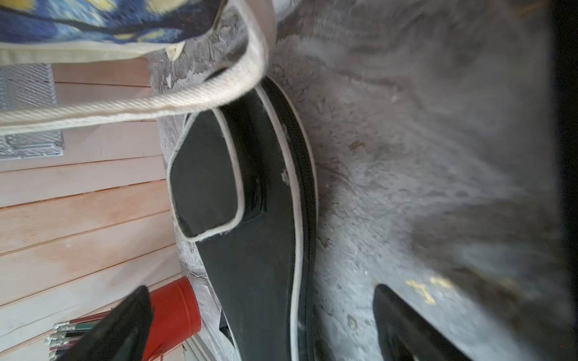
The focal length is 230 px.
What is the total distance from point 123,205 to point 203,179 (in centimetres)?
36.4

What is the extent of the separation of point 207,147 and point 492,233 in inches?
5.65

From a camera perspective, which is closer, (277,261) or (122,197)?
(277,261)

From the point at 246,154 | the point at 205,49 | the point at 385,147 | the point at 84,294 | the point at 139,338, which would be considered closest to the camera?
the point at 139,338

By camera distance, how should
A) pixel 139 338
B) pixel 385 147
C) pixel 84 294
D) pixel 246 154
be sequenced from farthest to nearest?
pixel 84 294 → pixel 246 154 → pixel 385 147 → pixel 139 338

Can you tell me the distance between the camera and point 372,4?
0.100 meters

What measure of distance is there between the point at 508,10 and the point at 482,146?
39mm

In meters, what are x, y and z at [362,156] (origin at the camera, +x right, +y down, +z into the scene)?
(0.036, -0.011, 0.117)

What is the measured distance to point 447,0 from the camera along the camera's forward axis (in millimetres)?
84

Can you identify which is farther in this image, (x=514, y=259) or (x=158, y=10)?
(x=158, y=10)

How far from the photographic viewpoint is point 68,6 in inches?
4.02

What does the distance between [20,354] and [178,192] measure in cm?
42.2

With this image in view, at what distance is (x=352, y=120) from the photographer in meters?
0.117

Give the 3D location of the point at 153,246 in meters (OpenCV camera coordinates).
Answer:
(-0.284, 0.127, 0.455)

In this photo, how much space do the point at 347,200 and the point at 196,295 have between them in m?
0.346

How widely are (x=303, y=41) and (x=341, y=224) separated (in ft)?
0.328

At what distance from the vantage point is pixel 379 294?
0.091 m

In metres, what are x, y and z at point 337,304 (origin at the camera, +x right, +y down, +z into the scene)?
(0.029, 0.071, 0.149)

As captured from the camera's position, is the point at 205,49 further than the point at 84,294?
No

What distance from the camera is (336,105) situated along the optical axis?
12.2 cm

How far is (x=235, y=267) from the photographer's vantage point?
178 millimetres

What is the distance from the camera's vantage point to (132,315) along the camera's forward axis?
7.4 centimetres

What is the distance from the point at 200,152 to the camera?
0.157 metres
